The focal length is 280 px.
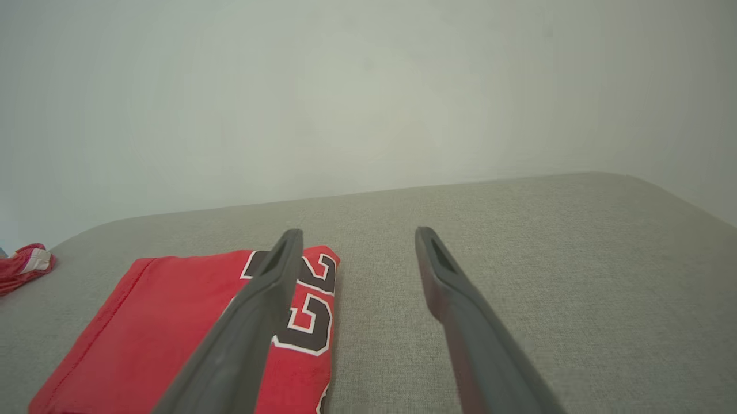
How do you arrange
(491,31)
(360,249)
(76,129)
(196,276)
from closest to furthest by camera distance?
1. (196,276)
2. (360,249)
3. (491,31)
4. (76,129)

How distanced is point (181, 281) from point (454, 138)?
0.518m

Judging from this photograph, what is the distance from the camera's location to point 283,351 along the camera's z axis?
0.183 meters

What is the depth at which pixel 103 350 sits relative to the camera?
0.213m

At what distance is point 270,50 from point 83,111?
0.500 meters

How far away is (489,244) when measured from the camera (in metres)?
0.291

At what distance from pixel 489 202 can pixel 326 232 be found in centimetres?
21.7

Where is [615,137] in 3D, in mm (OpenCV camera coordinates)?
(472, -173, 528)

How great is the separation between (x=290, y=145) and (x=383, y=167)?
0.681 feet

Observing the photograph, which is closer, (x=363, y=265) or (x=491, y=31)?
(x=363, y=265)

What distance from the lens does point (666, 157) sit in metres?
0.529

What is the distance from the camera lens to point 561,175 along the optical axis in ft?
1.431

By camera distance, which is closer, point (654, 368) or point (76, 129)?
point (654, 368)

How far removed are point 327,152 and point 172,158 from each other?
15.05 inches

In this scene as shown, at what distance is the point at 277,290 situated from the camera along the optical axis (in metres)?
0.082

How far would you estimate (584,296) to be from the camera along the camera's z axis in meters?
0.219

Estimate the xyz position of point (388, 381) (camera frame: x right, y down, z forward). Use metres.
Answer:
(0.012, 0.104, 0.190)

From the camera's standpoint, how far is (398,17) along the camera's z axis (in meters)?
0.487

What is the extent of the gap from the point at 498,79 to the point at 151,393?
63.1 cm

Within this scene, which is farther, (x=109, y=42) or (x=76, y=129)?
(x=76, y=129)

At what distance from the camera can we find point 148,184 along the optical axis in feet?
2.304

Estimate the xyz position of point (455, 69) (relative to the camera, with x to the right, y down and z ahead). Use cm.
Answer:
(15.6, -28.9, 51.2)

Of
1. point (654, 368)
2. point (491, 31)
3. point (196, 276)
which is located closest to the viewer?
point (654, 368)
